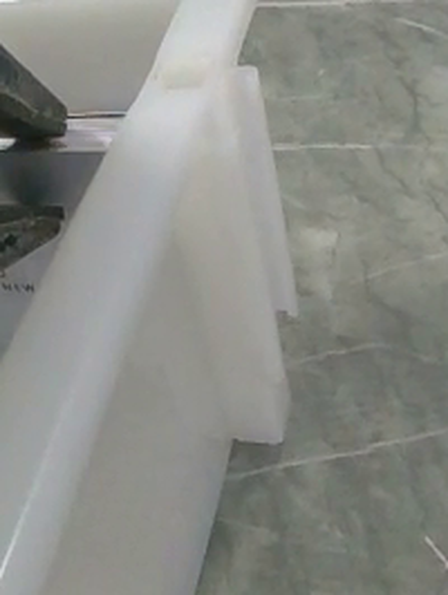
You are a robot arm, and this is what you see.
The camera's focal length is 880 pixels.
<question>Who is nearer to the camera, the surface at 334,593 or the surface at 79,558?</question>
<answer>The surface at 79,558.</answer>
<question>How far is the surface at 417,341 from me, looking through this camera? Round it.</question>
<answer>About 18cm.</answer>
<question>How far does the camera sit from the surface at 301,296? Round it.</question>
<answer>About 19cm.</answer>
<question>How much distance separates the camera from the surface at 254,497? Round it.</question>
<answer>About 16cm.</answer>
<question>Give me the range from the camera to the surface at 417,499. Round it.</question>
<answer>About 15cm.</answer>
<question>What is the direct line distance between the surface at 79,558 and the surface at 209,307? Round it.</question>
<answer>About 5cm.</answer>
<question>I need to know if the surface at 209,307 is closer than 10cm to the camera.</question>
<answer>No.</answer>
